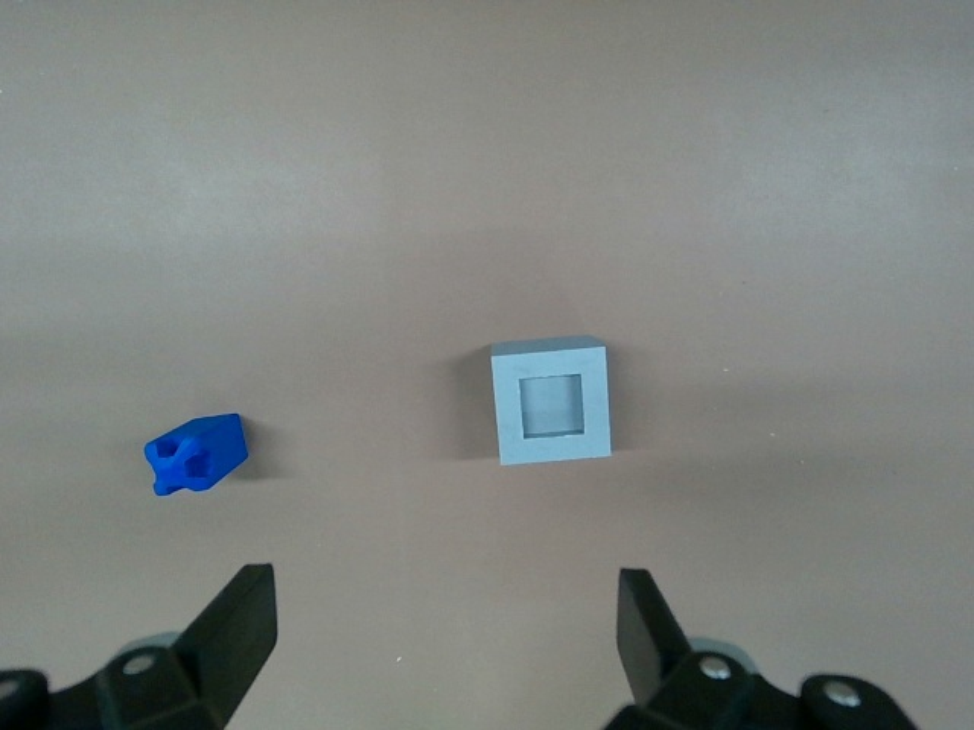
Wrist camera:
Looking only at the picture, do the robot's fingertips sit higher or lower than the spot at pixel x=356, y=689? higher
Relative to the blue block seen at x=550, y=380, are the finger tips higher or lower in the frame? lower
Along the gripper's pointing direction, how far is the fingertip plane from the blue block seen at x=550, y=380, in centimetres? 32.1
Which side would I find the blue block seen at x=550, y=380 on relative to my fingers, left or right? right
